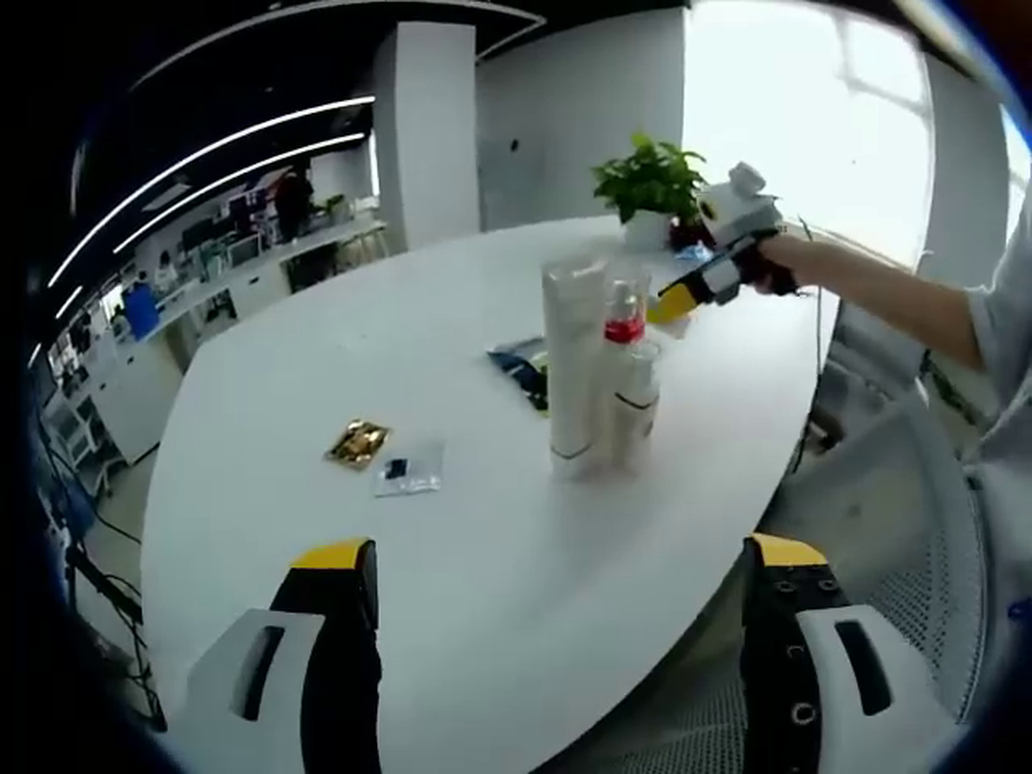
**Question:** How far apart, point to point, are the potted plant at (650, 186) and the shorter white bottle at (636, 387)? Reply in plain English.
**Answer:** 0.794 metres

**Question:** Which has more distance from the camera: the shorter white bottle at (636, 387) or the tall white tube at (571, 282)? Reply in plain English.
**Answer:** The more distant is the shorter white bottle.

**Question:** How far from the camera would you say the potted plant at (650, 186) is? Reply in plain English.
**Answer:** Approximately 0.763 metres.

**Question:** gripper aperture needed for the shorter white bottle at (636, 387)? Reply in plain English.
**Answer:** Around 0.034 metres across.

